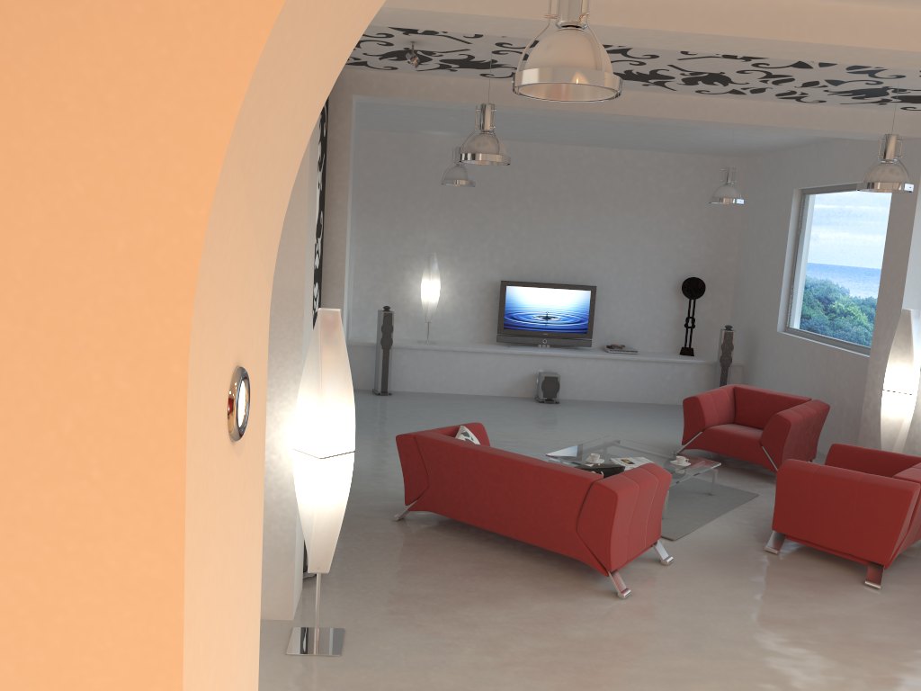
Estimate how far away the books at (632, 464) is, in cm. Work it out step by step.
Opposite edges: (614, 463), (654, 462)
True span ≈ 33.9 cm
Apparent span = √((654 − 614)² + (463 − 462)²) = 40 px
Focal length ≈ 800 px
Distance from the camera = focal length × true span / apparent span = 800 × 33.9 / 40 = 678.0 cm
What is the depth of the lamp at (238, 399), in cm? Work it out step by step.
Opposite edges: (240, 366), (236, 441)
True span ≈ 10.3 cm
Apparent span = √((240 − 236)² + (441 − 366)²) = 75 px
Distance from the camera = focal length × true span / apparent span = 800 × 10.3 / 75 = 109.9 cm
